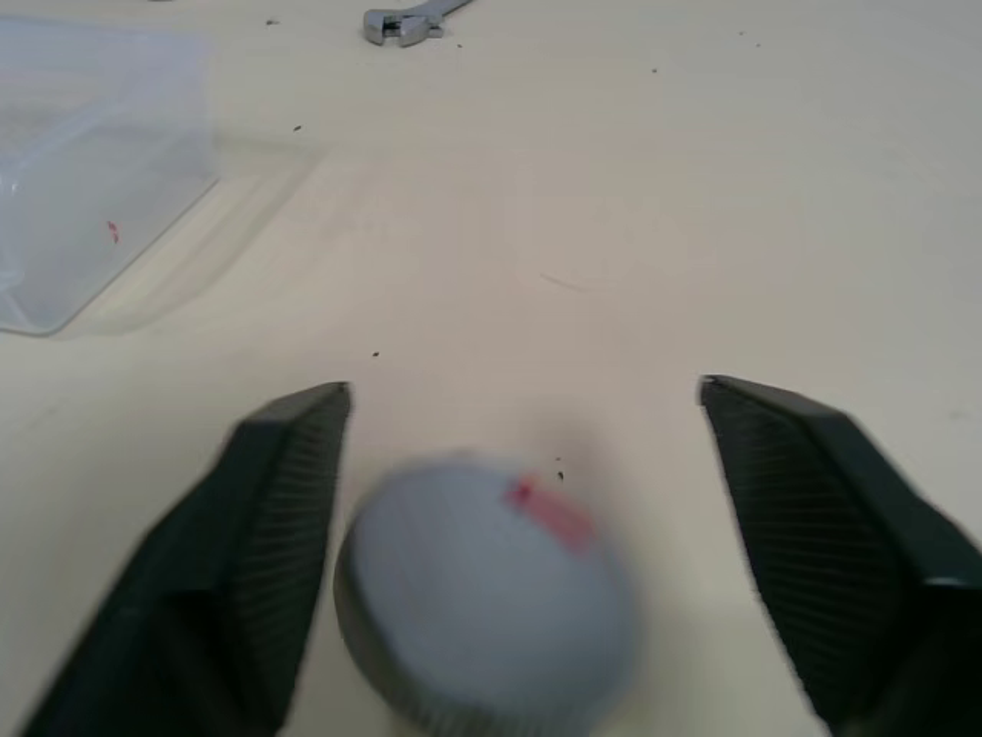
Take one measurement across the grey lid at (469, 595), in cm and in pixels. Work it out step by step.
Real span ≈ 4.6 cm
Opposite edges: (335, 595), (635, 595)
Span in pixels = 635 − 335 = 300 px
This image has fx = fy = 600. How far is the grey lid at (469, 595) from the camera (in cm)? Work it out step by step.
Depth = focal length × real span / span in pixels = 600 × 4.6 / 300 = 9.2 cm
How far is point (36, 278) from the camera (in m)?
0.151
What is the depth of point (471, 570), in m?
0.089
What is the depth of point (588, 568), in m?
0.094
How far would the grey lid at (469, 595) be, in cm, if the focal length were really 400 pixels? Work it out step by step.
Depth = focal length × real span / span in pixels = 400 × 4.6 / 300 = 6.1 cm
